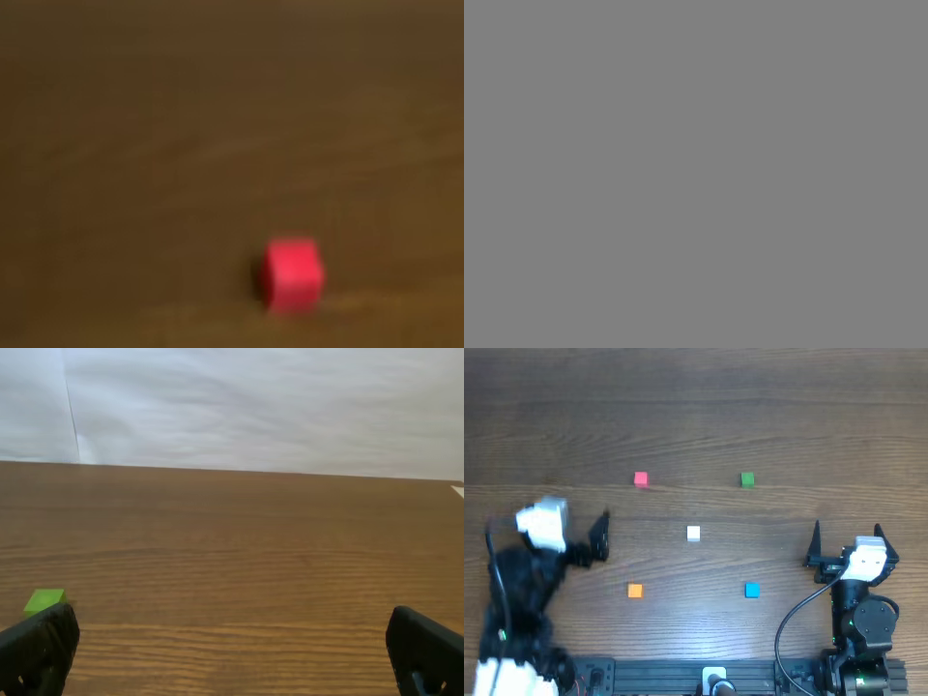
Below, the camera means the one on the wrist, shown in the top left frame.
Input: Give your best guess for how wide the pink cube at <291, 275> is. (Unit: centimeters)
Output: 3.0 centimeters.
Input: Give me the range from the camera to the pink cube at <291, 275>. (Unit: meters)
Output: 0.295 meters.
